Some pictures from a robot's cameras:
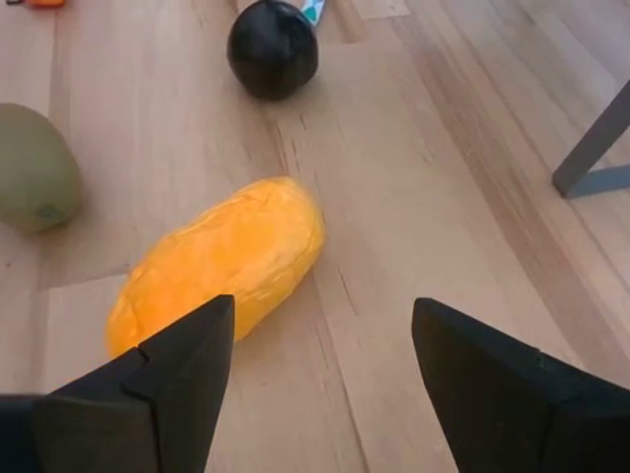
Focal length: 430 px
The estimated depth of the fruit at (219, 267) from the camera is 6.6 inches.
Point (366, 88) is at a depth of 11.6 inches.
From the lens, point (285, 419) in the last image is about 7.3 inches away.
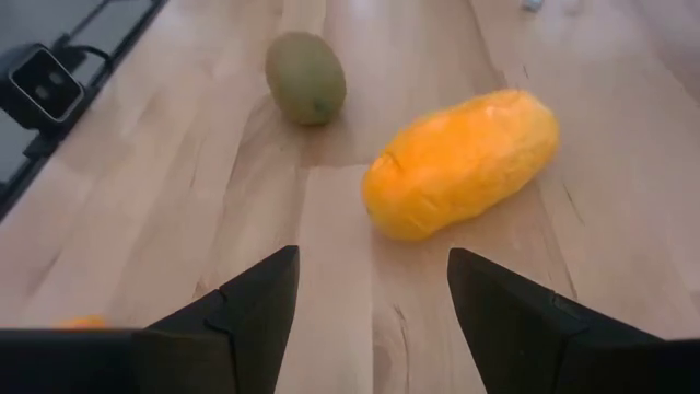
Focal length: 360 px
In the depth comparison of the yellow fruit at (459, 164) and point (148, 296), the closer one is the yellow fruit at (459, 164).
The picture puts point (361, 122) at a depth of 9.7 inches.
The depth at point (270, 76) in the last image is 9.0 inches.
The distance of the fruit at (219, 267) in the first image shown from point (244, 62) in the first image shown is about 5.8 inches.
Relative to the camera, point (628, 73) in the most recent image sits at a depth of 9.6 inches.
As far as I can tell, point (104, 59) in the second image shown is 13.0 inches from the camera.
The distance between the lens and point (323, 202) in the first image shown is 9.6 inches.
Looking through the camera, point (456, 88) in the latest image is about 10.1 inches away.
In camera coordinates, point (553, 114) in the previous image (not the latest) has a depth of 11.6 inches.
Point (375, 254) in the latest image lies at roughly 7.2 inches from the camera.
